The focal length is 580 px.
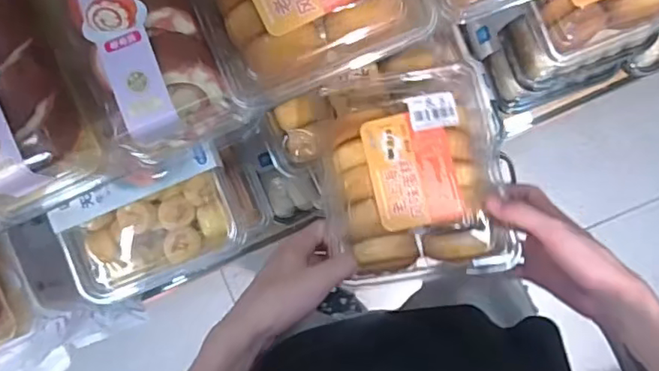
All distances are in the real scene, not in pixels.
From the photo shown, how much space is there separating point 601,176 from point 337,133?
1.019m

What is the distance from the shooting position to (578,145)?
4.328 ft

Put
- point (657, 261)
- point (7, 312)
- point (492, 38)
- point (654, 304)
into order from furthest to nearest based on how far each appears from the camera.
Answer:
point (657, 261) > point (492, 38) > point (7, 312) > point (654, 304)

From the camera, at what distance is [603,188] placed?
1326 millimetres

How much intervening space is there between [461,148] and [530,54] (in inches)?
8.05

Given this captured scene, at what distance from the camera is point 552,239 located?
0.450m

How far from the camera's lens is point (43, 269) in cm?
61.7

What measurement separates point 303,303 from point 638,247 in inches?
45.08

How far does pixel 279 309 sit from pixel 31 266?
332mm

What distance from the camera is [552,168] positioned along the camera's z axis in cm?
132.9

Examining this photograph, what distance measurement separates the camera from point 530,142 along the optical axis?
127.5cm

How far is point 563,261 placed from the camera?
45.0 cm

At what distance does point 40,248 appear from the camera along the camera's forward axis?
610 mm

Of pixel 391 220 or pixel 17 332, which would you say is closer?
pixel 391 220

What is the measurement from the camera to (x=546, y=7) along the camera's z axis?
549mm

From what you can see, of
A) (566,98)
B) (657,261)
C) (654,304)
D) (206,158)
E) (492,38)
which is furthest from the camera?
(657,261)

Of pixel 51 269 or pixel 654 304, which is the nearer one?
pixel 654 304

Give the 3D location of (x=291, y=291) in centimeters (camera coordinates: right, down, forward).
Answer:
(-2.8, 7.8, 42.6)

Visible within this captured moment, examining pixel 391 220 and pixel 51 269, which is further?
pixel 51 269

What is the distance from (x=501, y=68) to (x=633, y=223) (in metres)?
0.797

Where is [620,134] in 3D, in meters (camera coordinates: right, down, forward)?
(0.658, -0.116, 1.306)

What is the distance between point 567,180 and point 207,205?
3.397ft

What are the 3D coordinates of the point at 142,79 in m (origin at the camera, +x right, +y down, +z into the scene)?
(-0.126, -0.072, 0.389)
